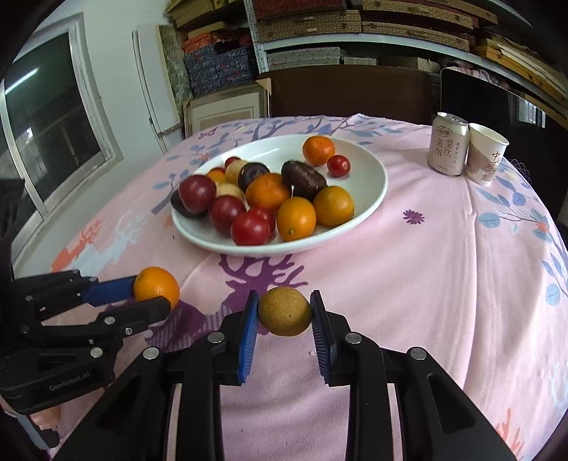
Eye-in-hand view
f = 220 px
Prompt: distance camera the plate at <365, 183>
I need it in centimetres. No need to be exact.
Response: about 24 cm

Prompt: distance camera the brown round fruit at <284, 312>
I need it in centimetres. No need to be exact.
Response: about 11 cm

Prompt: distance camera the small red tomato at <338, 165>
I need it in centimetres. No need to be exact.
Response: about 25 cm

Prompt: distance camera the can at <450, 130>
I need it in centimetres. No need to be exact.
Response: about 21 cm

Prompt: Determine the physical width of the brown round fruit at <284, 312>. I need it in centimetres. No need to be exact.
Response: about 3 cm

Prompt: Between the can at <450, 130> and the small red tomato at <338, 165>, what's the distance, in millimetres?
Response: about 184 mm

